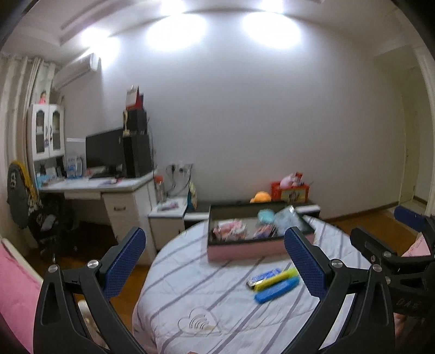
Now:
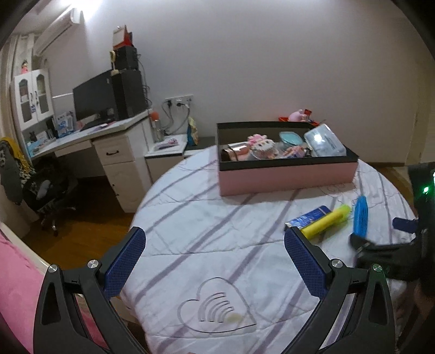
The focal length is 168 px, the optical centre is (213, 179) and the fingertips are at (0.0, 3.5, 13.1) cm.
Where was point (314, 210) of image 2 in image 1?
[269, 272]
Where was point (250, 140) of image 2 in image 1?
[231, 223]
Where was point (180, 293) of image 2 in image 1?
[179, 314]
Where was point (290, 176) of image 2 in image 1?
[257, 249]
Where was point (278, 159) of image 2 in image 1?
[248, 239]
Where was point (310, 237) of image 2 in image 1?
[261, 288]
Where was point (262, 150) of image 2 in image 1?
[236, 234]
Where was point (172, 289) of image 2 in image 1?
[175, 311]
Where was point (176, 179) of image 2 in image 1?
[178, 247]
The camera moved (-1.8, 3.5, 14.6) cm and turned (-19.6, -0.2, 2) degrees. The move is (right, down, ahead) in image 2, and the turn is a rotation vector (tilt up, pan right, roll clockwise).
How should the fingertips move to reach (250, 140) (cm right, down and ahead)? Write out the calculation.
In image 1: (231, 223)
Lens distortion: too large to triangulate
Depth: about 27.9 cm
Right of the camera: about 6.4 cm
Down from the camera: about -6.7 cm
From the fingertips = (right, down, depth) - fingertips = (6.4, -6.7, 27.9) - (0.0, 3.5, 13.1) = (6.4, -10.2, 14.8) cm
Would the fingertips close on that exact spot? no
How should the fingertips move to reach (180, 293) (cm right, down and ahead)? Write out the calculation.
In image 1: (179, 314)
Lens distortion: too large to triangulate
Depth: about 13.6 cm
Right of the camera: about -3.3 cm
Down from the camera: about 11.3 cm
From the fingertips = (right, down, depth) - fingertips = (-3.3, 11.3, 13.6) - (0.0, 3.5, 13.1) = (-3.3, 7.8, 0.5) cm
Would the fingertips close on that exact spot? no
